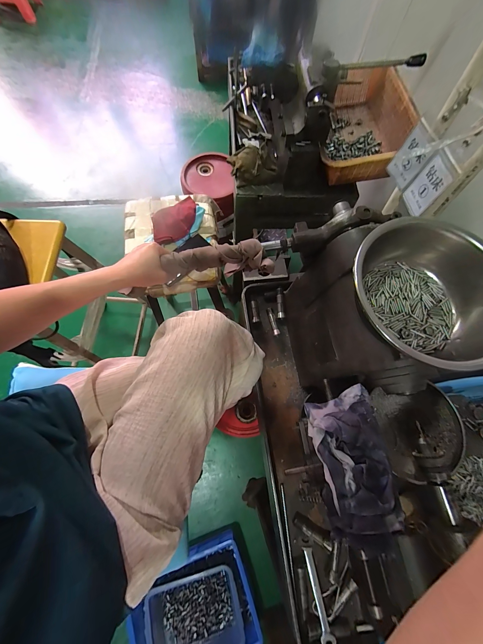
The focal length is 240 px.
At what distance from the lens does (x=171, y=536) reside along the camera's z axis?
32.0 cm

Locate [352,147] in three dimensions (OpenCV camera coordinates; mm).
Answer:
(349, -548, 769)

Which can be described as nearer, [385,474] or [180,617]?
[385,474]

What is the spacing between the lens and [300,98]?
587 mm

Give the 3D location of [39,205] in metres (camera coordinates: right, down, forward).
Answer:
(-1.318, -0.762, 1.592)

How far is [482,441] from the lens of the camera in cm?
38.1

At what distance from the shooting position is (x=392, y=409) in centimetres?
38.3

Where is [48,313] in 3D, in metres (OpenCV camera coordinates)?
(-0.260, -0.011, 0.328)

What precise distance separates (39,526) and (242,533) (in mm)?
1094

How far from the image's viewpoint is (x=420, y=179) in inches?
17.49

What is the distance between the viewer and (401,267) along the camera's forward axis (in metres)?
0.339

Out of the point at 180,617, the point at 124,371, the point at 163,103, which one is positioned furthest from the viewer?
the point at 163,103

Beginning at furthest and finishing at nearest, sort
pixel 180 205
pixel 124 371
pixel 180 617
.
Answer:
1. pixel 180 617
2. pixel 180 205
3. pixel 124 371

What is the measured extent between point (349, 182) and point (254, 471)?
1.145 m

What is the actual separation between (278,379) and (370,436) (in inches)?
10.43

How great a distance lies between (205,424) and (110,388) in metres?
0.161

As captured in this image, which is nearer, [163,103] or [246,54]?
[246,54]

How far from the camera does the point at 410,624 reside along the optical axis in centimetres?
17.0

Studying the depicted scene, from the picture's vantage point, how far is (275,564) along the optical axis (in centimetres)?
95.9

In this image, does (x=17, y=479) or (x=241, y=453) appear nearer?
(x=17, y=479)

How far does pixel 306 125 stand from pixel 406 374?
57.5 cm

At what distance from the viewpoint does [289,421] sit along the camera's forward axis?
524 millimetres

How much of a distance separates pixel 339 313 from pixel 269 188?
49.4 cm
